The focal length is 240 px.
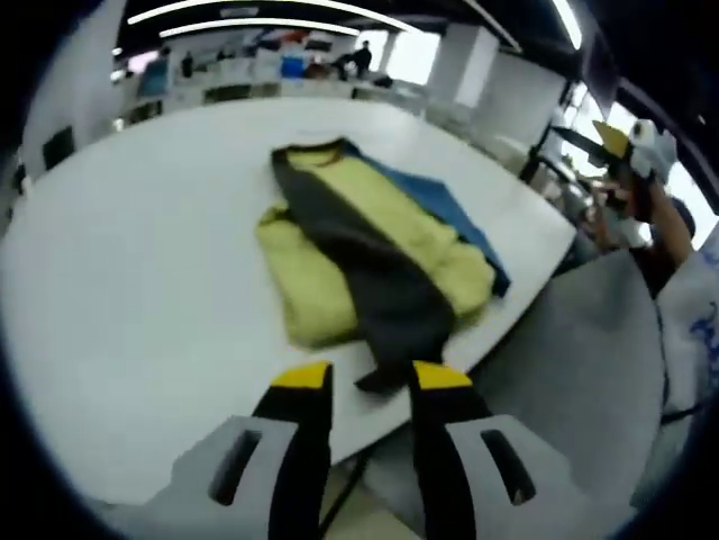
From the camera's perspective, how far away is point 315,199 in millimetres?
284

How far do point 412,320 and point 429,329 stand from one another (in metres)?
0.017

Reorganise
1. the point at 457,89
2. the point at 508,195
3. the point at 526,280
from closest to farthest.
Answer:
the point at 526,280, the point at 508,195, the point at 457,89

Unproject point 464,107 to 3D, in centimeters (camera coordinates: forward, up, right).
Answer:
(337.5, 279.3, 172.2)

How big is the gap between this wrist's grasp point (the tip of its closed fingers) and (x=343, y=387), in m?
0.062

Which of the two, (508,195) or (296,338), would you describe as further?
(508,195)

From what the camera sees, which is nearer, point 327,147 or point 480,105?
point 327,147

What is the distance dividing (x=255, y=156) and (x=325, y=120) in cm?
36.0

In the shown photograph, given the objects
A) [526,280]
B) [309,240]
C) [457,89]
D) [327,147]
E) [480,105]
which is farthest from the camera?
[480,105]

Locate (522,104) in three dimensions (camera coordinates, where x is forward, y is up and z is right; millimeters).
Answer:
(3346, 3299, 3201)

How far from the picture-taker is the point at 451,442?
0.055 m

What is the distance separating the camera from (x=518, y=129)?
3.701 m

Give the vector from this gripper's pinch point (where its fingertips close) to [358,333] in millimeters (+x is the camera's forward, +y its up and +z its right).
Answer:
(73, -9, -5)

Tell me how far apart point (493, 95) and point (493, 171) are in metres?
5.054

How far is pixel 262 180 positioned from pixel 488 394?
16.03 inches

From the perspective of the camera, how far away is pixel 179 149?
14.63 inches

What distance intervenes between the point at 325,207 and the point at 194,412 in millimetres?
249

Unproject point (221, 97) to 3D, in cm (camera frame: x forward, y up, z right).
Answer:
(207.3, 212.5, -187.5)

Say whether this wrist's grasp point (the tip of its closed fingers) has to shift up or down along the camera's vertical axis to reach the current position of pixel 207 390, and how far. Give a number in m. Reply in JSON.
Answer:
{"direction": "down", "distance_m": 0.045}

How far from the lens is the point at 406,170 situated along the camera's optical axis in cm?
47.7

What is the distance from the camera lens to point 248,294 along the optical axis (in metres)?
0.200

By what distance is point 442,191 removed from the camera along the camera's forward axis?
39.3cm

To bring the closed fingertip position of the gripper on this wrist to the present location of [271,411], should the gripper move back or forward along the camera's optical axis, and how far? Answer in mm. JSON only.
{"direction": "back", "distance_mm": 58}

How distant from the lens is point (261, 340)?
0.572ft

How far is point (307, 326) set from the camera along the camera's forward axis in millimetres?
180

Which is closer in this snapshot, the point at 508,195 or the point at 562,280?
the point at 562,280

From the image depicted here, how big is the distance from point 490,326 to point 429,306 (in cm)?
9.6
